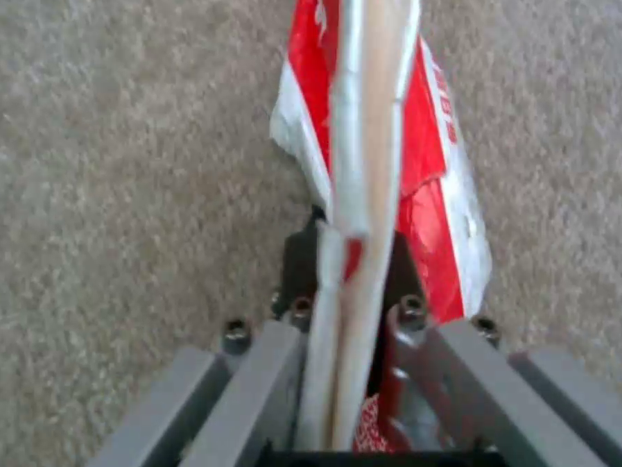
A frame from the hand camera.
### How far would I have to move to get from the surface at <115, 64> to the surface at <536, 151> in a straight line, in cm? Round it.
About 18 cm.

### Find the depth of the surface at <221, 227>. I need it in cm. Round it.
About 13 cm.

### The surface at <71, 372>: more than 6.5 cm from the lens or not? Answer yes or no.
Yes.

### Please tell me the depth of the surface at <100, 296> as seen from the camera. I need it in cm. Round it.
About 12 cm.

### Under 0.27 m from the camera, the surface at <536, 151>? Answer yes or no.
Yes.

